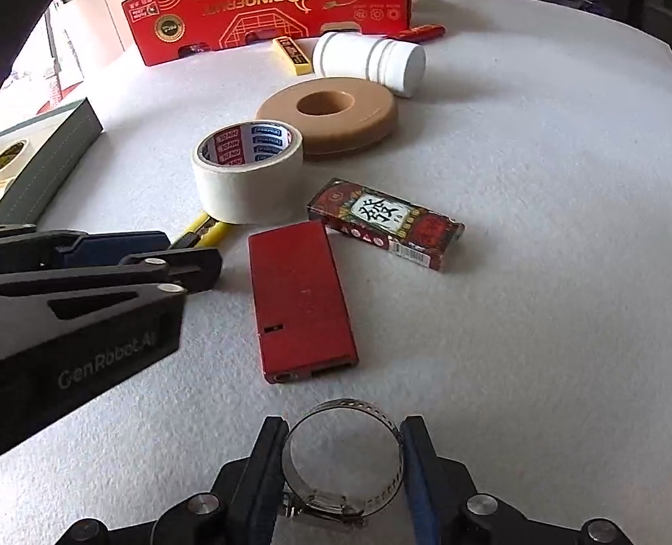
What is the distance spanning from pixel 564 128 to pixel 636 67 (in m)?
0.231

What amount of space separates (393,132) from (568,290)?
13.2 centimetres

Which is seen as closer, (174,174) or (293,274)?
(293,274)

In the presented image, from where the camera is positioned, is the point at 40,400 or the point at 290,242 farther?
the point at 290,242

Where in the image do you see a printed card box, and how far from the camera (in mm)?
(386, 223), 167 mm

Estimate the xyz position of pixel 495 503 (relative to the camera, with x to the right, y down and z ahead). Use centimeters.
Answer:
(3.4, 4.8, 7.0)

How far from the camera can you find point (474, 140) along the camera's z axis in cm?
21.6

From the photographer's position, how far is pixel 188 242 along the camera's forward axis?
0.174 m

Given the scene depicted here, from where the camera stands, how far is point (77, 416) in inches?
5.37

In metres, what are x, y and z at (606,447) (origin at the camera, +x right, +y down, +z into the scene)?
(0.096, 0.059, 0.109)

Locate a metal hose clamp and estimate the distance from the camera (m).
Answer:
(343,459), 0.115 m

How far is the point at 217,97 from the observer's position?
285mm

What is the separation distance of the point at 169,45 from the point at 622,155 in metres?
0.421

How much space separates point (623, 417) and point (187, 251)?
0.586 ft

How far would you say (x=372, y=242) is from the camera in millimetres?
171

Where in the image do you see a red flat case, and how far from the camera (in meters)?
(301, 303), 0.146 meters

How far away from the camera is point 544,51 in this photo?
12.17 inches

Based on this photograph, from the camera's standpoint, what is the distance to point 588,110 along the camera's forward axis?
9.42 inches

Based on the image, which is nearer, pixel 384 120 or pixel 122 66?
pixel 384 120

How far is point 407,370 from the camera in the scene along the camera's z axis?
0.447 ft
